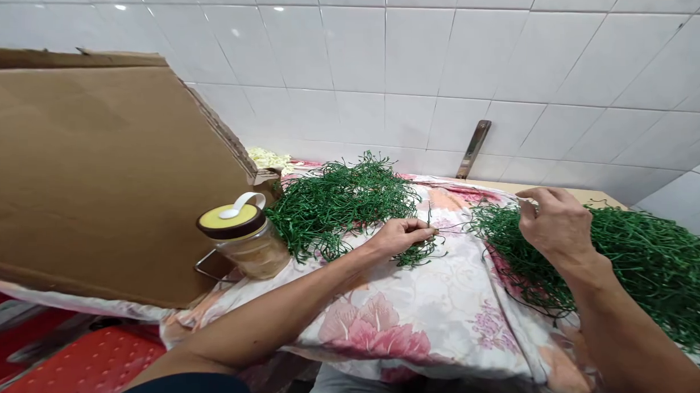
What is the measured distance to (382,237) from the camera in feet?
0.947

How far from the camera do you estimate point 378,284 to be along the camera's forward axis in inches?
12.74

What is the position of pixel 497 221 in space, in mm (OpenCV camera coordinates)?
(361, 84, 379)

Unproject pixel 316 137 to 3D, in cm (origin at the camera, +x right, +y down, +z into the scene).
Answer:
(-10.8, -27.4, 70.2)

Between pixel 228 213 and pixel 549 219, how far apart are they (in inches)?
16.49

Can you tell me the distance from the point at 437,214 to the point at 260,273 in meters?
0.401

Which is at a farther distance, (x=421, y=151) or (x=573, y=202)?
(x=421, y=151)

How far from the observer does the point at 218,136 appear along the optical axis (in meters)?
0.358

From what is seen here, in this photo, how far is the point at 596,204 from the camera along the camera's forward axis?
0.400m

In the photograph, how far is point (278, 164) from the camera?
2.475ft

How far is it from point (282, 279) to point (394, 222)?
9.41 inches

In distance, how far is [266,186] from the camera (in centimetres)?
46.6

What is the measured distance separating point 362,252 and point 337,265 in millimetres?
41

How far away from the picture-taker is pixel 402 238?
0.276 m

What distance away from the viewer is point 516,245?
1.004 ft

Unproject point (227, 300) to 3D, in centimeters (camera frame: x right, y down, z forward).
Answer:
(-18.8, 22.2, 36.0)

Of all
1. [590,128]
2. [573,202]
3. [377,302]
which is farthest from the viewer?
[590,128]

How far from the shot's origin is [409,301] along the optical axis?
11.40 inches

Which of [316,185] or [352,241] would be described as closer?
[352,241]

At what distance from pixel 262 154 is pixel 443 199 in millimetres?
696

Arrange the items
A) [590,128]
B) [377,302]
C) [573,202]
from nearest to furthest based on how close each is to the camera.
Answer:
[573,202] < [377,302] < [590,128]

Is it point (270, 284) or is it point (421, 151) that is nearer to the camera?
point (270, 284)

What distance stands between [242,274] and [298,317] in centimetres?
18.2
